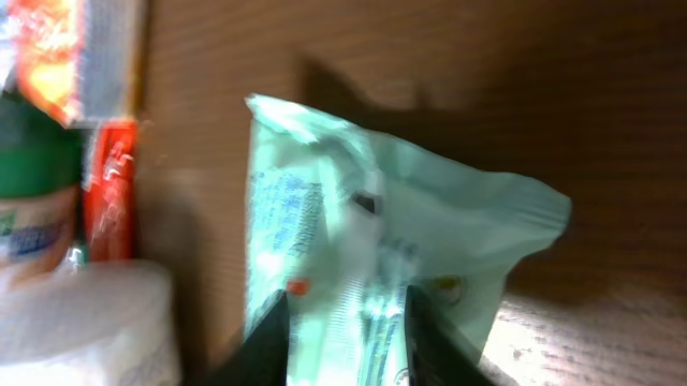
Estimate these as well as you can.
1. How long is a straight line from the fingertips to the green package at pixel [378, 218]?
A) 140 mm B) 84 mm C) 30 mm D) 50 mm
C
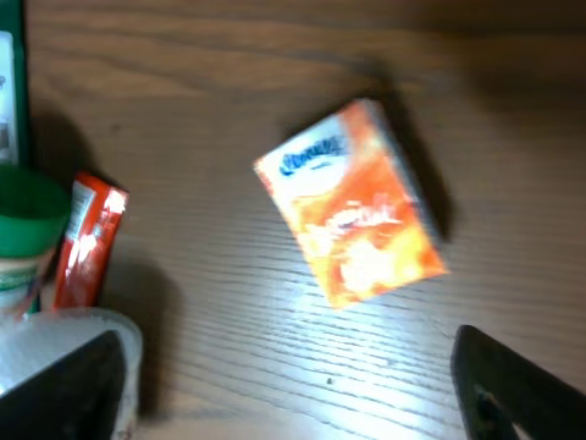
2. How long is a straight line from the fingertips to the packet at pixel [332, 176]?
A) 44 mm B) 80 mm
B
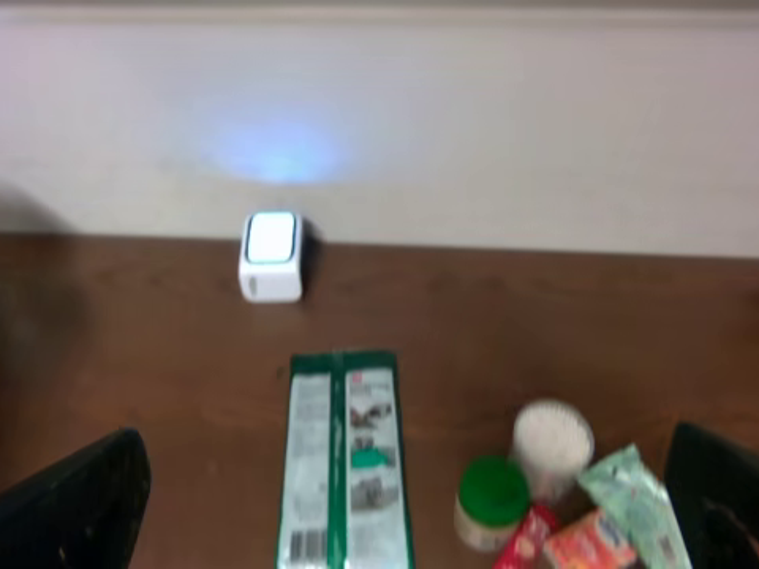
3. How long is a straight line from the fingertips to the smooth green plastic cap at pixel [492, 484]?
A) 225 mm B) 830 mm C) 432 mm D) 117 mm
C
